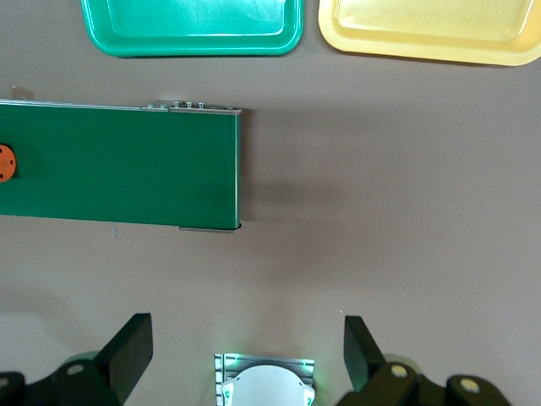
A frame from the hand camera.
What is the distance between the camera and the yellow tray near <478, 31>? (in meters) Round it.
0.38
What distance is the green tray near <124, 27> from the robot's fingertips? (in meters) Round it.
0.40
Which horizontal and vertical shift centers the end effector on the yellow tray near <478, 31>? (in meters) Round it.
0.25 to the right, 0.24 up
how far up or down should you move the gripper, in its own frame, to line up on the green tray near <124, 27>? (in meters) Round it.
0.25 up
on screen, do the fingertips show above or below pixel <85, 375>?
above
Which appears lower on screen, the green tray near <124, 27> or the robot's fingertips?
the robot's fingertips
